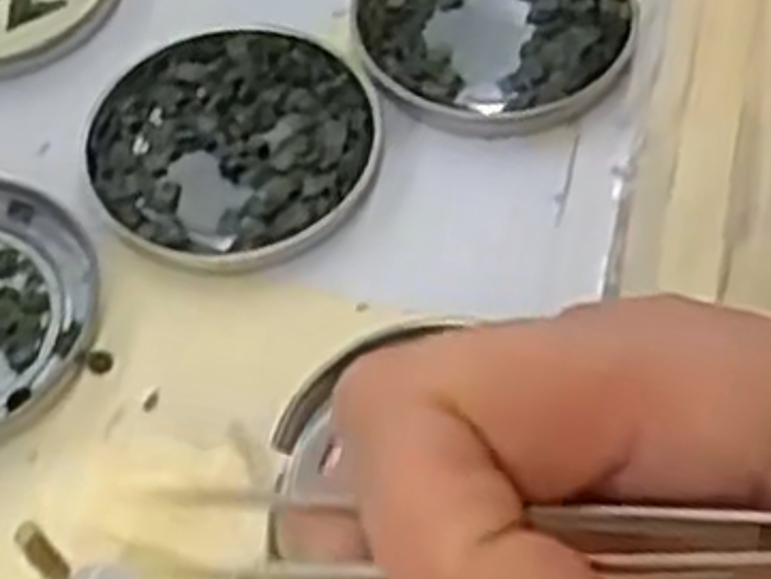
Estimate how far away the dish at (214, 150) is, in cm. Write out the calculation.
Edge pixels: (83, 150), (380, 150)
True size ≈ 8.0 cm
Size in pixels = 380 - 83 = 297 px
Focal length ≈ 1420 px
Depth = focal length * true size / size in pixels = 1420 * 8.0 / 297 = 38.2 cm
